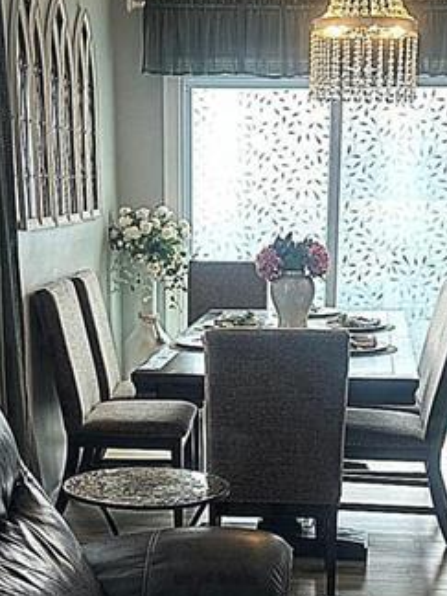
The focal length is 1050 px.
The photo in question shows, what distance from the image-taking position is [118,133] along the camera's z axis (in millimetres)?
6264

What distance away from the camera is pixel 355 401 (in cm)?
387

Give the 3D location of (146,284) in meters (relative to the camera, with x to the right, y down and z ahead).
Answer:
(-0.45, -0.07, 6.19)

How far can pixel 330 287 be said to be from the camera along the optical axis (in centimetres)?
631

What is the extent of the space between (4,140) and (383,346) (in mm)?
1685

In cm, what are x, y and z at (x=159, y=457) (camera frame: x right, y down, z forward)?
(-30, 74, 484)

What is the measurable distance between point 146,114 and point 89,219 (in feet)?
3.54

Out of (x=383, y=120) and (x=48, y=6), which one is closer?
(x=48, y=6)

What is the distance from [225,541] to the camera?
7.82ft

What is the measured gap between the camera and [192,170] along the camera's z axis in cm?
632

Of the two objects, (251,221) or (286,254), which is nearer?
(286,254)

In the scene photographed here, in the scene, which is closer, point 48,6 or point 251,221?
point 48,6

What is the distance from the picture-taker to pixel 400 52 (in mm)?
4356

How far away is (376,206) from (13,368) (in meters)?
3.21

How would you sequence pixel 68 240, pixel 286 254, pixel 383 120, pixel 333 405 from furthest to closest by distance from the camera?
pixel 383 120 > pixel 68 240 > pixel 286 254 > pixel 333 405

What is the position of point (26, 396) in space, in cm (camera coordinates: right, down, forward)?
(-68, 34, 363)

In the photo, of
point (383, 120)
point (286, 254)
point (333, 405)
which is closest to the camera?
point (333, 405)

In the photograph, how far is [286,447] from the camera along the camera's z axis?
350cm

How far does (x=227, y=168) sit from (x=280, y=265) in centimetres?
230

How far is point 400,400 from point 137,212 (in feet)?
8.39

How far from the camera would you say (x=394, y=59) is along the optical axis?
4361 mm

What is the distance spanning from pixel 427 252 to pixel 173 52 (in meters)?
1.84

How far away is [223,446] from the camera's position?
3.52m
